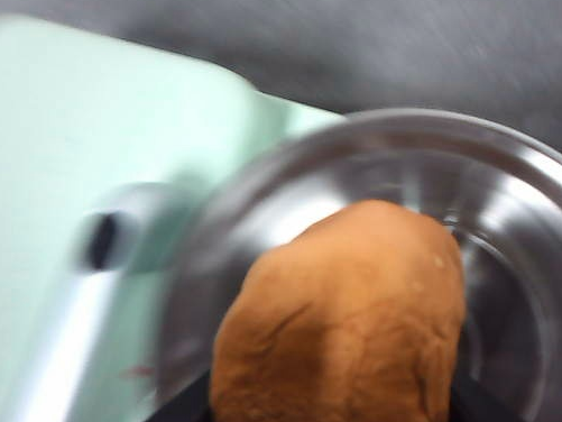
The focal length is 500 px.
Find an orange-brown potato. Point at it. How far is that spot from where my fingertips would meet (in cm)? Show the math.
Where the fingertips would meet: at (329, 372), depth: about 12.3 cm
Orange-brown potato: at (334, 348), depth: about 8.1 cm
Forward = object depth - fingertip depth = 8.1 - 12.3 = -4.2 cm
Right of the fingertips: about 0.1 cm
Down from the fingertips: about -1.4 cm
Distance = sqrt(forward^2 + right^2 + down^2) = sqrt((-4.2)^2 + 0.1^2 + (-1.4)^2) = 4.4 cm
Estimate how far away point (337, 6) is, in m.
0.310
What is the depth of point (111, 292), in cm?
18.3
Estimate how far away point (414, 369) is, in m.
0.083
